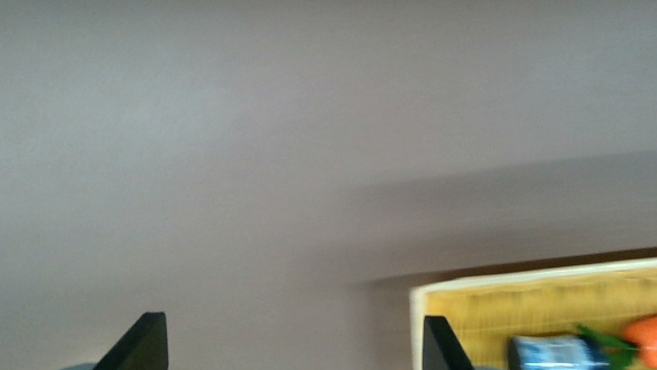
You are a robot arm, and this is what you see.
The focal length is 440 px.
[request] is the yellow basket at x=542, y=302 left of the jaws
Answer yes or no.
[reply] No.
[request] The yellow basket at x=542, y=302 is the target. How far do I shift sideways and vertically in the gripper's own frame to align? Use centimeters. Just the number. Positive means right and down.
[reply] [22.7, 10.7]
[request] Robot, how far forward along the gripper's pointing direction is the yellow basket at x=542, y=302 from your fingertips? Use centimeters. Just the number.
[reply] 25.5
